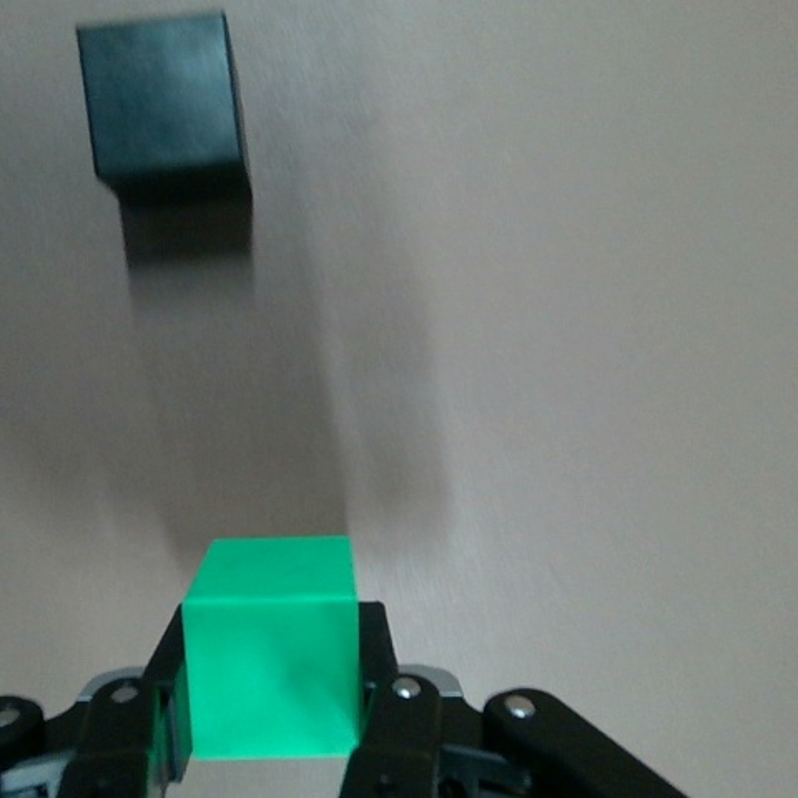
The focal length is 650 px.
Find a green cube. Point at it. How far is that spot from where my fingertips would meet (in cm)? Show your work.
Where the fingertips would meet: pixel (281, 635), depth ≈ 16.4 cm
Green cube: pixel (275, 647), depth ≈ 12.0 cm
Forward = object depth − fingertip depth = 12.0 − 16.4 = -4.4 cm
Right of the fingertips ≈ 0.2 cm
Down from the fingertips ≈ -1.4 cm
Distance = √(forward² + right² + down²) = √((-4.4)² + 0.2² + (-1.4)²) = 4.6 cm
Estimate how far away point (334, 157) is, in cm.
17.8
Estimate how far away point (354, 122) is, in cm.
17.8
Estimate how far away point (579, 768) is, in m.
0.09
